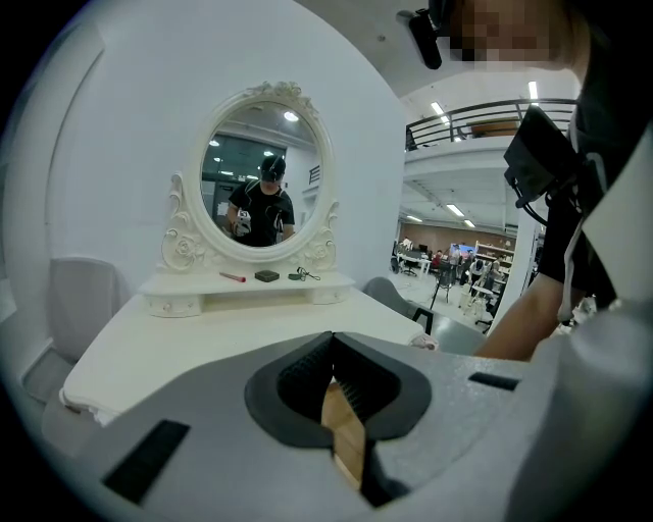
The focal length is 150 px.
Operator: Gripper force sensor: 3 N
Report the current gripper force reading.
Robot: 3 N
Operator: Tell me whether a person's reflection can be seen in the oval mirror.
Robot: Yes, it can.
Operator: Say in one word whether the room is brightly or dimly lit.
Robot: Brightly
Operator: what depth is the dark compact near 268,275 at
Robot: 50.8 centimeters.
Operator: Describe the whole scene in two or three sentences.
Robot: A gripper with black jaws is in front of a white vanity table with an ornate oval mirror and a few small items on its shelf. A person stands close by on the right, with their face blurred out, and also appears in the mirror. Behind them is a large, open indoor space with ceiling lights, an upper railing, and people and equipment in the distance.
